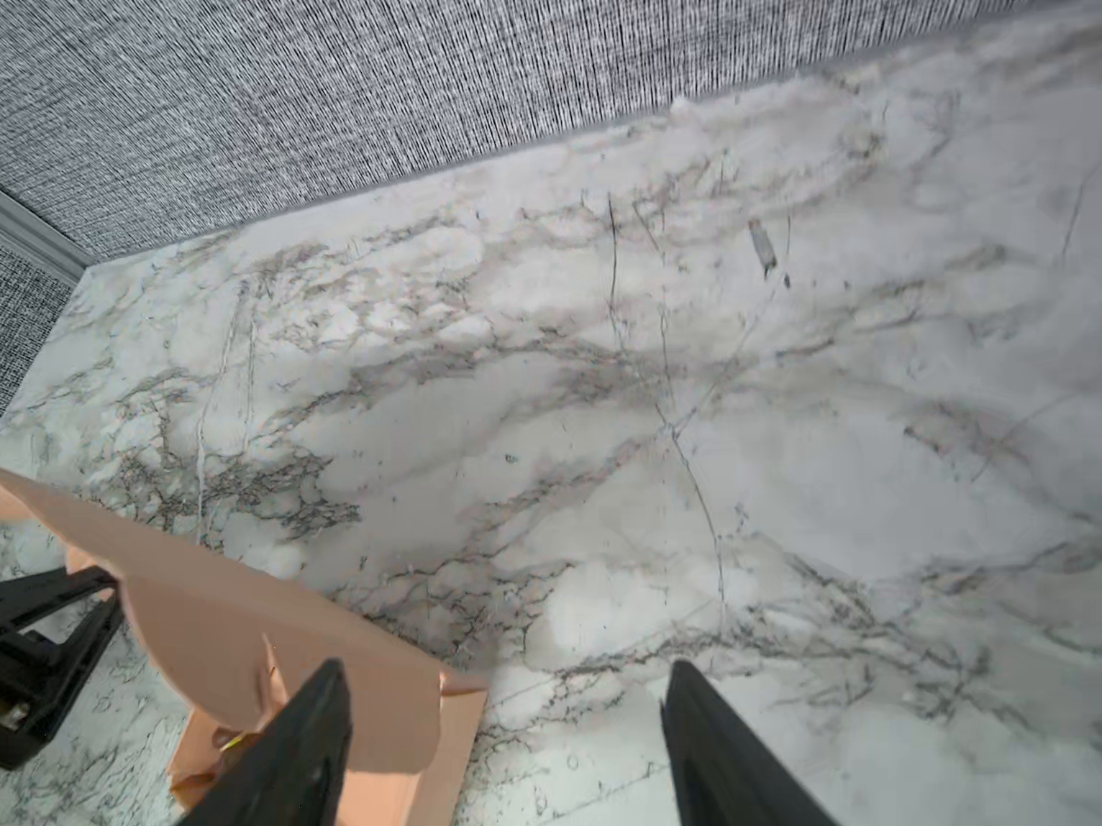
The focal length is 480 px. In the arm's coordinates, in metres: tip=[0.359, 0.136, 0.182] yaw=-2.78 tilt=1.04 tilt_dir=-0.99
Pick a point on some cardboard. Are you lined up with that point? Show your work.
Cardboard: at (411, 711)
Going straight down, the gripper lands at: (637, 713)
Error right in the picture: about -0.081 m
Error up in the picture: about 0.000 m
Picture right, in the arm's axes = (cos(yaw), sin(yaw)) = (cos(-2.78), sin(-2.78)) = (-0.935, -0.354)
Picture up, in the arm's axes = (-sin(yaw), cos(yaw)) = (0.354, -0.935)
Move = error right * picture right + error up * picture up = -0.081 * (-0.935, -0.354) + 0.000 * (0.354, -0.935) = (0.076, 0.029) m
New position = tip + move = (0.359, 0.136) + (0.076, 0.029) = (0.435, 0.165) m
Distance to move = sqrt(0.076^2 + 0.029^2) = 0.081 m
Lined up (within 0.02 m)? 0.081 >= 0.02, so no
